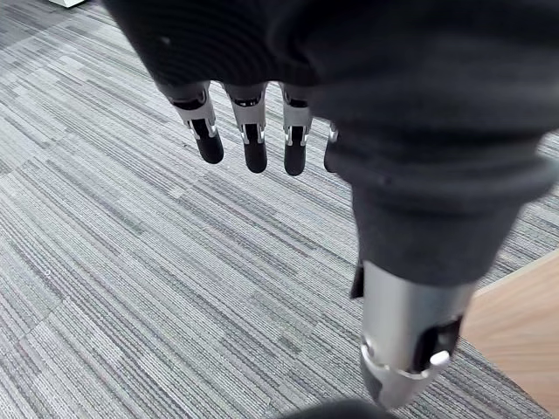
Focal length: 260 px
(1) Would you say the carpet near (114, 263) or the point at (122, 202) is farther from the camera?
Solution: the point at (122, 202)
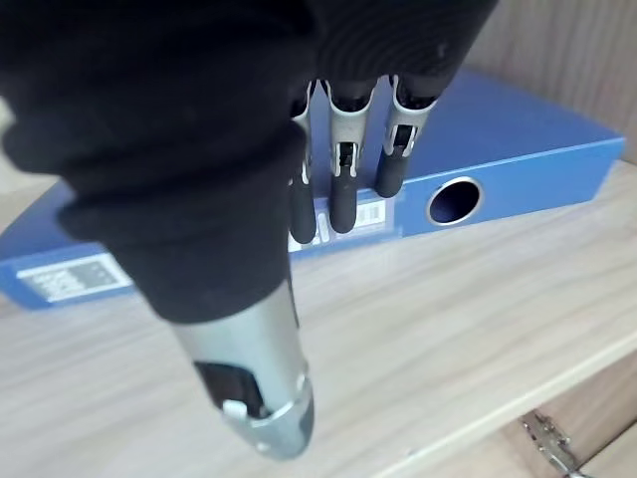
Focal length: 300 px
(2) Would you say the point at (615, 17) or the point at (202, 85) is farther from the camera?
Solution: the point at (615, 17)
